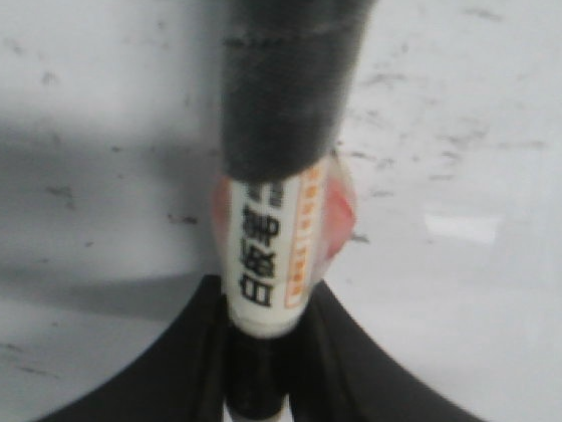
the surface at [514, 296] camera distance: 127mm
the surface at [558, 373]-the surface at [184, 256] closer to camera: the surface at [184, 256]
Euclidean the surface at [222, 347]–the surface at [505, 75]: 73mm
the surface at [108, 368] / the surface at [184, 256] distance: 57mm
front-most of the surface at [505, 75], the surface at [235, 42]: the surface at [235, 42]
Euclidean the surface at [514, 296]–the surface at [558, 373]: 37mm
